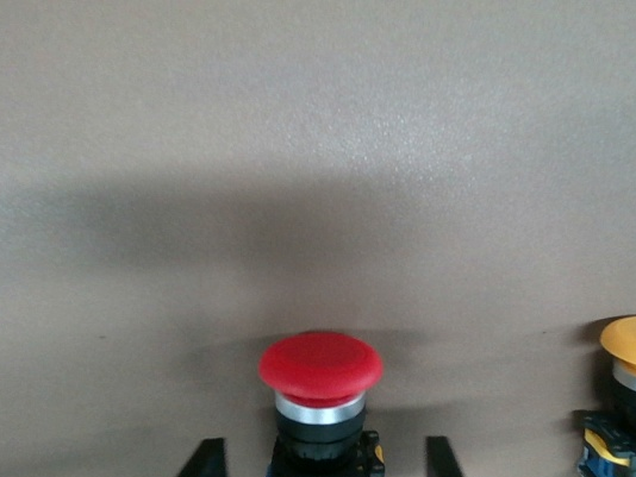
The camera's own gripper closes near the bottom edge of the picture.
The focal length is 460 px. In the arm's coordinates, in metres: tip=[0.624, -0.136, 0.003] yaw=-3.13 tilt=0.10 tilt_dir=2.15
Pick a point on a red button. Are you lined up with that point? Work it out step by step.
Red button: pixel (322, 369)
Where the gripper would land: (324, 454)
Gap right in the image ≈ 0.000 m
Gap up in the image ≈ 0.039 m
Image right, in the arm's axes = (cos(yaw), sin(yaw)) = (cos(-3.13), sin(-3.13)) = (-1.000, -0.012)
Image up, in the arm's axes = (-sin(yaw), cos(yaw)) = (0.012, -1.000)
Move = gap right · image right + gap up · image up = 0.000 · (-1.000, -0.012) + 0.039 · (0.012, -1.000) = (0.000, -0.039) m
Goal = tip + move = (0.624, -0.136) + (0.000, -0.039) = (0.624, -0.175) m
Length of the move = √(0.000² + (-0.039)²) = 0.039 m
Lined up (within 0.02 m)? 0.039 ≥ 0.02, so no
